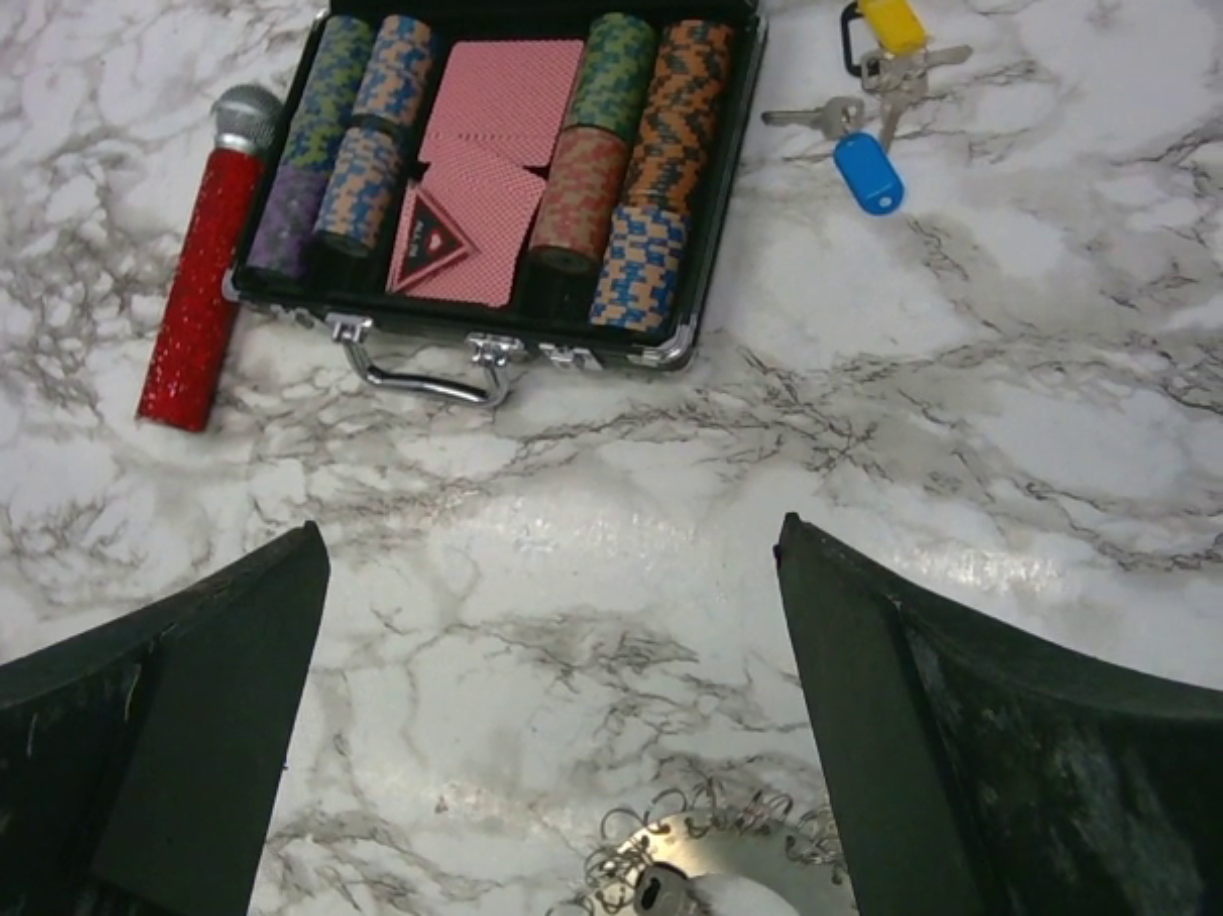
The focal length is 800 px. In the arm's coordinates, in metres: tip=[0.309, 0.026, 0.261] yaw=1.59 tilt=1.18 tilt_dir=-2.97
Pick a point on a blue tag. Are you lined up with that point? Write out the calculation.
Blue tag: at (862, 160)
Going straight down, the gripper lands at: (751, 615)
Gap right in the picture: about 0.074 m
Gap up in the picture: about 0.224 m
Picture right, in the arm's axes = (cos(yaw), sin(yaw)) = (cos(1.59), sin(1.59)) = (-0.019, 1.000)
Picture up, in the arm's axes = (-sin(yaw), cos(yaw)) = (-1.000, -0.019)
Move = gap right * picture right + gap up * picture up = 0.074 * (-0.019, 1.000) + 0.224 * (-1.000, -0.019) = (-0.225, 0.070) m
New position = tip + move = (0.309, 0.026) + (-0.225, 0.070) = (0.084, 0.096) m
Distance to move = sqrt((-0.225)^2 + 0.070^2) = 0.236 m
Lined up (within 0.02 m)? 0.236 >= 0.02, so no
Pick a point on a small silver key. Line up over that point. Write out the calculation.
Small silver key: at (840, 118)
Going straight down, the gripper lands at: (751, 615)
Gap right in the picture: about 0.066 m
Gap up in the picture: about 0.252 m
Picture right, in the arm's axes = (cos(yaw), sin(yaw)) = (cos(1.59), sin(1.59)) = (-0.019, 1.000)
Picture up, in the arm's axes = (-sin(yaw), cos(yaw)) = (-1.000, -0.019)
Move = gap right * picture right + gap up * picture up = 0.066 * (-0.019, 1.000) + 0.252 * (-1.000, -0.019) = (-0.253, 0.061) m
New position = tip + move = (0.309, 0.026) + (-0.253, 0.061) = (0.056, 0.087) m
Distance to move = sqrt((-0.253)^2 + 0.061^2) = 0.260 m
Lined up before moving (within 0.02 m)? 0.260 >= 0.02, so no
